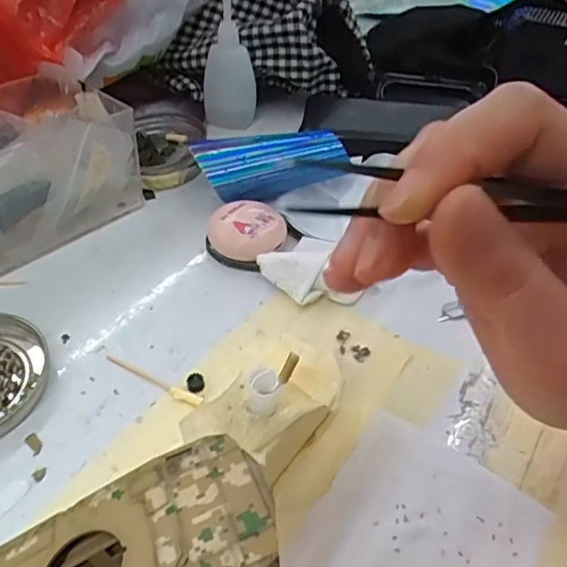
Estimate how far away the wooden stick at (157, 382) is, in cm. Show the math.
Opposite edges: (106, 357), (203, 402)
True size ~ 5.4 cm
Size in pixels = sqrt((203 - 106)**2 + (402 - 357)**2) = 107 px
Focal length ~ 560 px
Depth = focal length * true size / size in pixels = 560 * 5.4 / 107 = 28.3 cm
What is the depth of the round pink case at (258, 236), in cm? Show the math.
Opposite edges: (206, 236), (301, 236)
True size ~ 6.0 cm
Size in pixels = 301 - 206 = 95 px
Depth = focal length * true size / size in pixels = 560 * 6.0 / 95 = 35.4 cm
